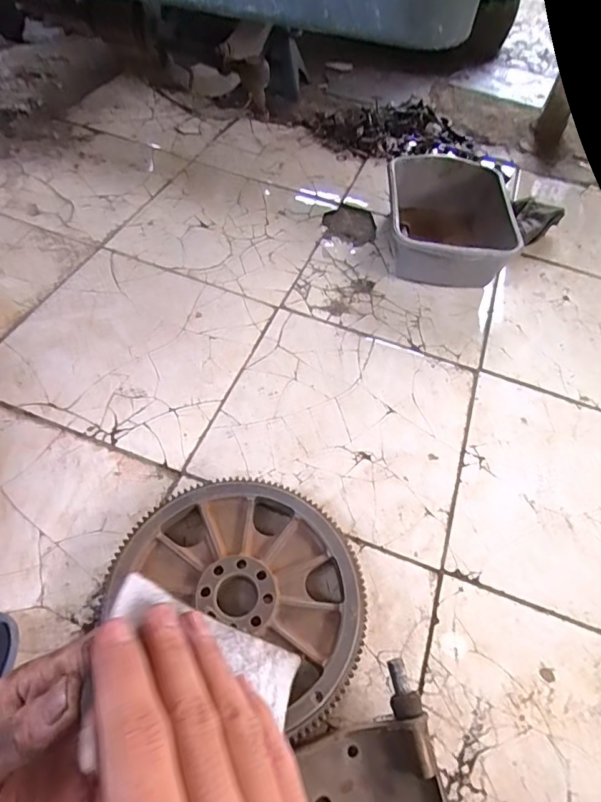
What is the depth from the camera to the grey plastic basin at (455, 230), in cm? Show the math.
Edge pixels: (389, 233), (521, 233)
Real size across the view: about 29.3 cm
Apparent size = 521 - 389 = 132 px
Focal length: about 490 px
Depth = focal length * real size / apparent size = 490 * 29.3 / 132 = 108.8 cm
